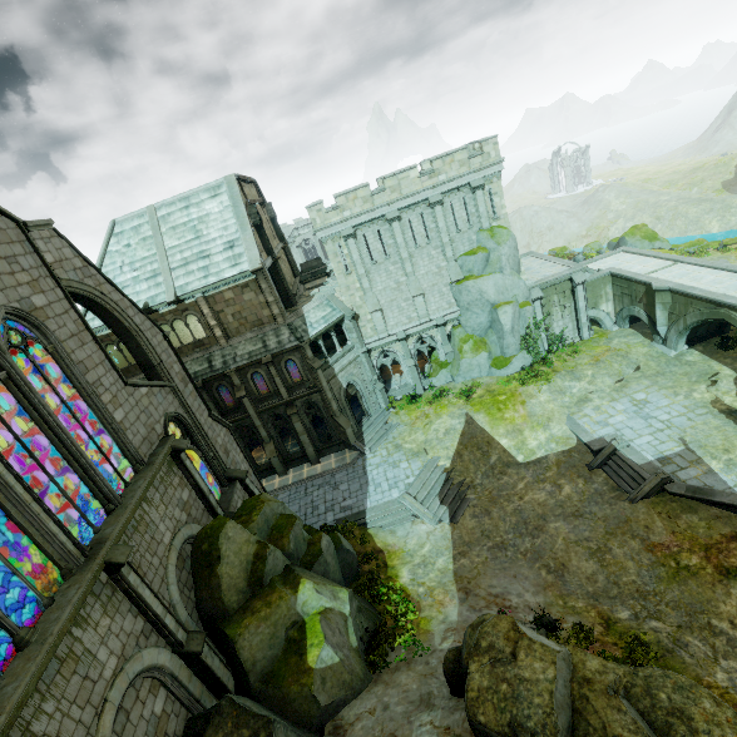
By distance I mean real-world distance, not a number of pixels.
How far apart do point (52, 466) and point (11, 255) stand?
27.7 feet

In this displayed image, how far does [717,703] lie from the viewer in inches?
342

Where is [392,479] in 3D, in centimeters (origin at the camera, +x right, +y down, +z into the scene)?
(158, 723, 2647)

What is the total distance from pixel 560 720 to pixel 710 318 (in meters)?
24.6

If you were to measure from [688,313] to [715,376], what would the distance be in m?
4.15

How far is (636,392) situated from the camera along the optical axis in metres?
26.0

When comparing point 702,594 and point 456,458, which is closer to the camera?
point 702,594

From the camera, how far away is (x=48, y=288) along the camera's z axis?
1371 cm

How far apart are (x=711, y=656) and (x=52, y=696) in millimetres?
20728

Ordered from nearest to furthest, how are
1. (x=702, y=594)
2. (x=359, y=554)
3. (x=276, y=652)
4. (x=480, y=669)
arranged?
(x=480, y=669) < (x=276, y=652) < (x=702, y=594) < (x=359, y=554)

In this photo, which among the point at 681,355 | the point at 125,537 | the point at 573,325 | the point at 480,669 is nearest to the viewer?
the point at 480,669

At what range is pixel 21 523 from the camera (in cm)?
1024

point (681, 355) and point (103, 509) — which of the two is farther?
point (681, 355)

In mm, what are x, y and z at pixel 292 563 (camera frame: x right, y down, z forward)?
(-3284, 8379, 17474)

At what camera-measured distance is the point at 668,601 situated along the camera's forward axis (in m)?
16.8

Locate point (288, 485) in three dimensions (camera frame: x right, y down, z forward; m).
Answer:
(-5.81, 8.47, 29.31)

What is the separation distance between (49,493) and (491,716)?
1784 cm

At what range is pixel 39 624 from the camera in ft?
32.1

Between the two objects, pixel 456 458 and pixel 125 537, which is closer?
pixel 125 537

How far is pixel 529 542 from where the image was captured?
20.9 m

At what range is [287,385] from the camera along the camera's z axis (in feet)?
93.3

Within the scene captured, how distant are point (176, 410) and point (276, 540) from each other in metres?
7.67

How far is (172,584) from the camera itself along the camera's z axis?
557 inches
